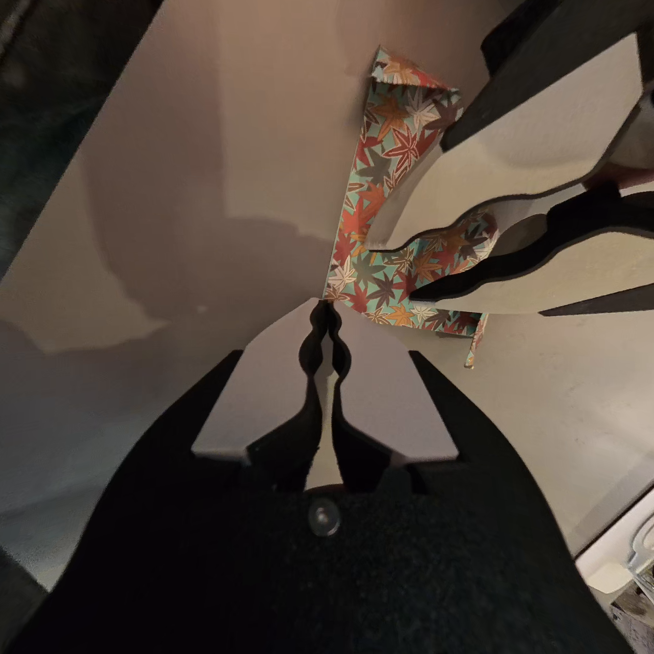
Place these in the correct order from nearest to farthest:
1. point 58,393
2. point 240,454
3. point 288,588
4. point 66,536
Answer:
point 288,588 < point 240,454 < point 58,393 < point 66,536

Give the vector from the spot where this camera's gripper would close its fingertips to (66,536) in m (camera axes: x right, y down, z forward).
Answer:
(-0.145, 0.127, 0.010)

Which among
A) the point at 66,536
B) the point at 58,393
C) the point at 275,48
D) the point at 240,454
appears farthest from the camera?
the point at 66,536

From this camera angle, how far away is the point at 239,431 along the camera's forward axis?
0.07m

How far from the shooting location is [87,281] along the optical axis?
4.59 inches

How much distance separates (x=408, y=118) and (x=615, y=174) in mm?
83

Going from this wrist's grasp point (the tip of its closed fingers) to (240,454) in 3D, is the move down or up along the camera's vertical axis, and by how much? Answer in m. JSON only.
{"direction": "down", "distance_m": 0.040}

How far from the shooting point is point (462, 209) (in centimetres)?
9.7

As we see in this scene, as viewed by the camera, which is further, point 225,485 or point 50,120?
point 50,120

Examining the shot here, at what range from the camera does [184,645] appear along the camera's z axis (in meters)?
0.04

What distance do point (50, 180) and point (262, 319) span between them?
0.19 metres

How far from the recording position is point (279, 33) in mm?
105

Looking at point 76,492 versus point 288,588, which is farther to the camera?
point 76,492

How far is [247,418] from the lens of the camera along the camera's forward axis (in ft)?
0.23

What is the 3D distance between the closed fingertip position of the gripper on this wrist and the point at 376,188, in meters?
0.06

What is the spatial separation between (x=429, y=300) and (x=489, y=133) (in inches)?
2.88

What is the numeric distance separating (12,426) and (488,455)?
196 mm

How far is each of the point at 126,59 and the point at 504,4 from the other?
18.7 cm

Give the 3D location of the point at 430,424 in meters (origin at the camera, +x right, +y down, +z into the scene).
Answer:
(0.026, 0.025, 0.070)

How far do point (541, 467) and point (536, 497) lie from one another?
25.7 centimetres

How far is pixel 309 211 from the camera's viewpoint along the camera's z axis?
129 mm

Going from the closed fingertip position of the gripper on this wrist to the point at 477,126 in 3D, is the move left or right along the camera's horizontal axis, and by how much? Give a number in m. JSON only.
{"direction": "right", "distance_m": 0.044}

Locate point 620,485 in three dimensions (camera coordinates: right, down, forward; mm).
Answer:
(311, 168, 291)

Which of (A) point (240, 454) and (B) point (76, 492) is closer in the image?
(A) point (240, 454)

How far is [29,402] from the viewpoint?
0.13 meters

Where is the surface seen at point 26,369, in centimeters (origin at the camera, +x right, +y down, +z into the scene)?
(-13.3, 1.9, 12.2)

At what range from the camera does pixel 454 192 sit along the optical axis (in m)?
0.09
